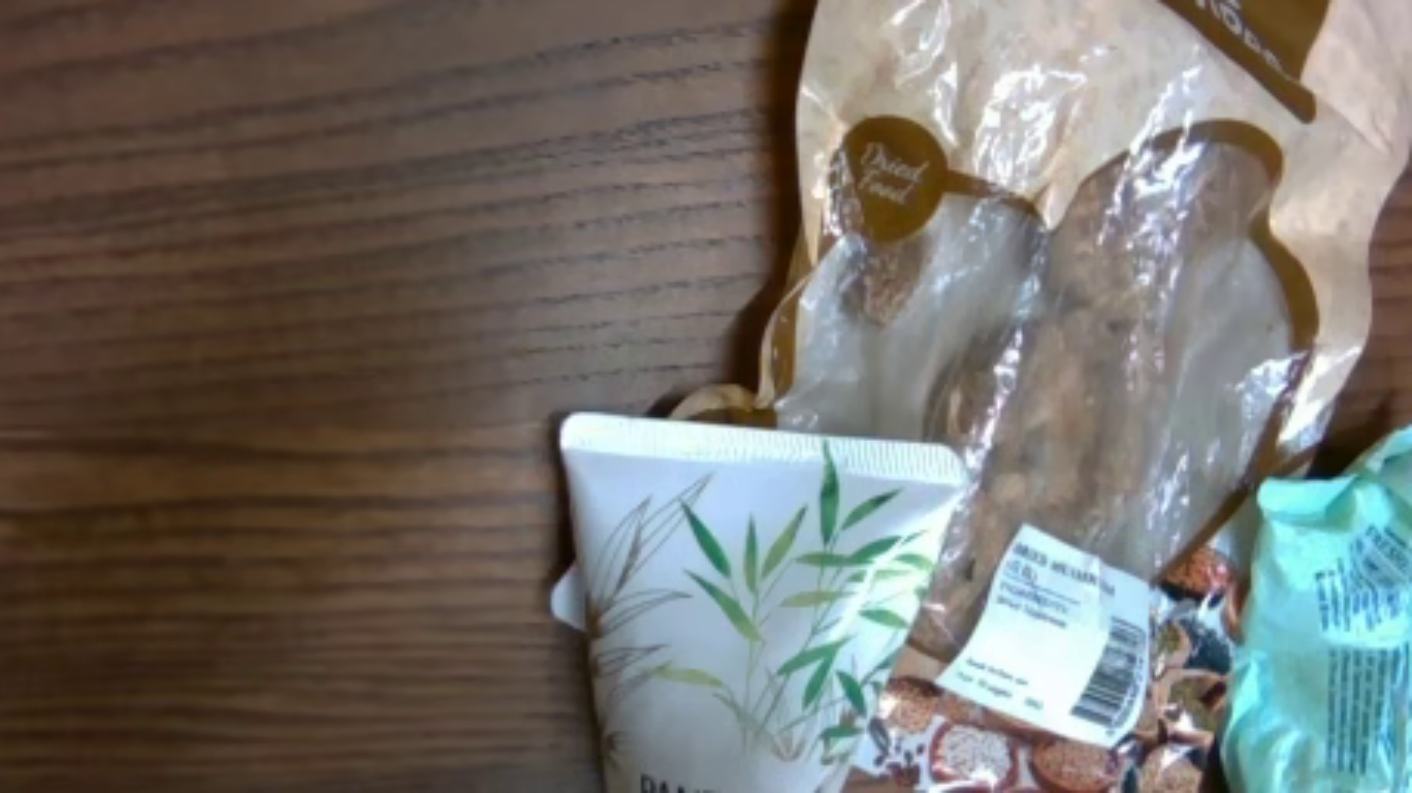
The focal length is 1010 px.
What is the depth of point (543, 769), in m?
0.227
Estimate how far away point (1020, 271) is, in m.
0.207
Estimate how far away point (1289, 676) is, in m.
0.244
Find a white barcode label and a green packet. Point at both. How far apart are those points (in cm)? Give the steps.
White barcode label: pixel (1048, 667), depth ≈ 21.8 cm
Green packet: pixel (1351, 735), depth ≈ 24.0 cm
Offset in the image plane ≈ 8.3 cm
Depth offset = 24.0 - 21.8 = 2.2 cm
Distance = sqrt(offset in the image plane^2 + depth offset^2) = sqrt(8.3^2 + 2.2^2) = 8.6 cm
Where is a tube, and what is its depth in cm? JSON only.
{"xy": [760, 534], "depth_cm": 20.0}
